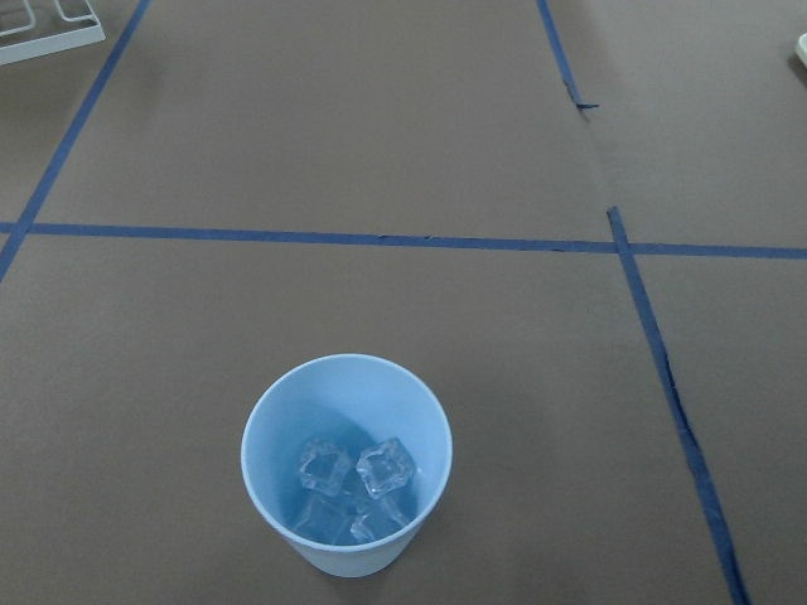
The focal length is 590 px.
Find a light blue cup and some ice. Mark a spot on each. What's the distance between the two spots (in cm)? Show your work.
Light blue cup: at (357, 400), depth ~ 25.6 cm
Ice: at (385, 466), depth ~ 26.1 cm
Difference in the image plane ~ 3.3 cm
Depth difference = 26.1 - 25.6 = 0.5 cm
Straight-line distance = sqrt(difference in the image plane**2 + depth difference**2) = sqrt(3.3**2 + 0.5**2) = 3.3 cm
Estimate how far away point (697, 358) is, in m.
0.348
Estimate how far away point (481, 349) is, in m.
0.345
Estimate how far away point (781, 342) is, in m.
0.359
